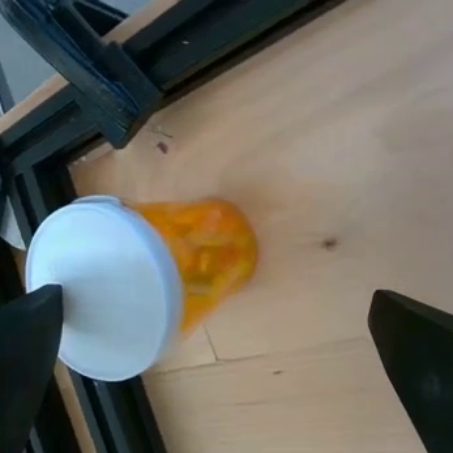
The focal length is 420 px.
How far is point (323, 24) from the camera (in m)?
0.130
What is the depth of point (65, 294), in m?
0.112
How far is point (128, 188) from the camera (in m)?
0.177
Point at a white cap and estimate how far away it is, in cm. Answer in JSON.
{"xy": [97, 252], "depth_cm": 10.7}
